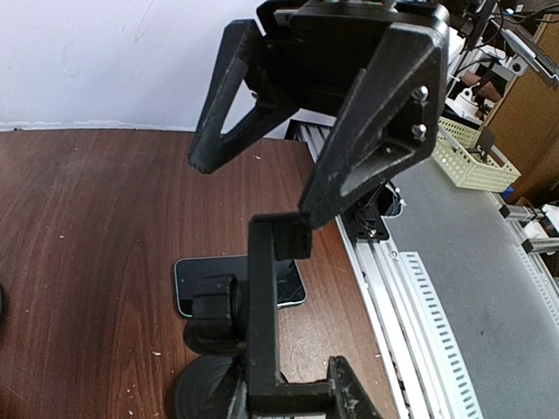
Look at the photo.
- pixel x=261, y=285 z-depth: 91 millimeters.
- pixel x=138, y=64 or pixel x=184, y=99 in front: Pixel x=138, y=64.
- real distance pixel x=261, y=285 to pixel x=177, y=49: 511 millimeters.
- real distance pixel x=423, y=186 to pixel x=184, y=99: 518 millimeters.
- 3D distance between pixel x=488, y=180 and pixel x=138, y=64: 833 millimeters.
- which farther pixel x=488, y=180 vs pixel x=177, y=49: Pixel x=488, y=180.
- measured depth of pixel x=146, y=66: 450 millimeters.
